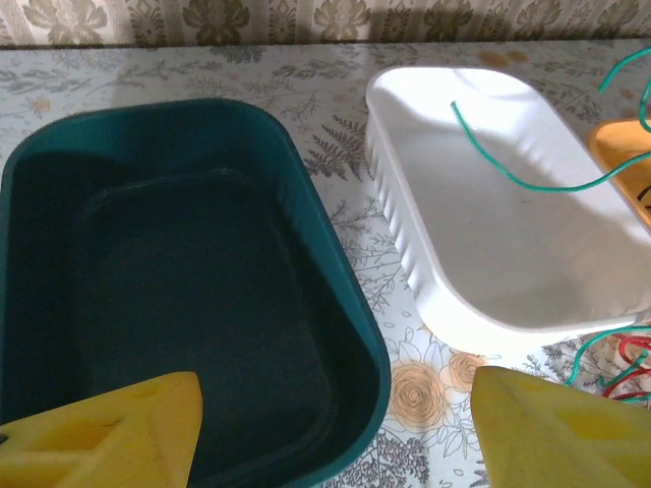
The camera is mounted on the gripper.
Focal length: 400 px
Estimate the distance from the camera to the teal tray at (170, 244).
27.5 centimeters
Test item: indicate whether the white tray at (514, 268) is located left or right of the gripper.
right
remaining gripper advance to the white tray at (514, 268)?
19.9 centimeters
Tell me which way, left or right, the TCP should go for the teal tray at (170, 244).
left
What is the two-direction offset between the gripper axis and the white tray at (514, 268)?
right: 14.2 centimeters; down: 7.9 centimeters
